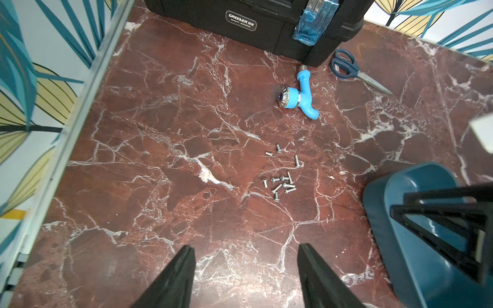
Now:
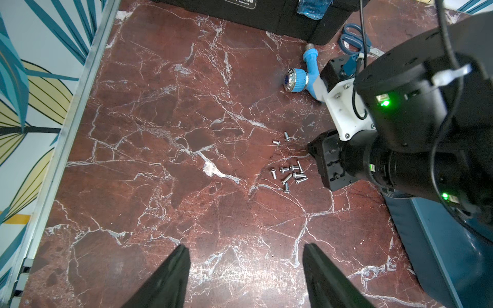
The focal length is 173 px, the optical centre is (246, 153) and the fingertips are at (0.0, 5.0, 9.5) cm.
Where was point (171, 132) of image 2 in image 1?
[170, 138]
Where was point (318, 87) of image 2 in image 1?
[310, 105]
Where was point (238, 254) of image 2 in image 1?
[227, 257]
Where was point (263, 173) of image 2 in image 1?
[255, 182]
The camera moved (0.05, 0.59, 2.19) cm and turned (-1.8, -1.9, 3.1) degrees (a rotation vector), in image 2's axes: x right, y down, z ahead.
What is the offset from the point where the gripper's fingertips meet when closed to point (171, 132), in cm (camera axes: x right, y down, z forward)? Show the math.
In image 1: (170, 138)
Lens distortion: small
Without the rotation = (170, 138) rotated by (1.8, 1.9, -3.1) degrees = (176, 137)
Disparity in x = 176 - 171 = 5 px, too small to triangulate
Depth ≈ 29.8 cm
Right of the camera = (x - centre x) · depth / focal length = (171 - 246) · 29.8 / 173 = -12.9 cm
Down from the camera = (y - centre y) · depth / focal length = (132 - 153) · 29.8 / 173 = -3.6 cm
From the fingertips = (right, down, depth) - fingertips = (-12.9, -3.6, 29.8) - (0.0, 5.0, 9.5) = (-12.9, -8.6, 20.3) cm
Would the fingertips close on that exact spot? no
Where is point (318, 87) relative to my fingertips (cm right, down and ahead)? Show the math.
In image 1: (310, 105)
Lens distortion: small
Without the rotation = (310, 105) rotated by (1.8, 1.9, -3.1) degrees = (314, 95)
Disparity in y = 95 - 87 = 8 px, too small to triangulate
Depth ≈ 23.5 cm
Right of the camera ≈ 9.9 cm
Down from the camera ≈ -8.5 cm
From the fingertips = (right, down, depth) - fingertips = (9.9, -8.5, 23.5) - (0.0, 5.0, 9.5) = (9.9, -13.5, 14.0) cm
Would the fingertips close on that exact spot? no
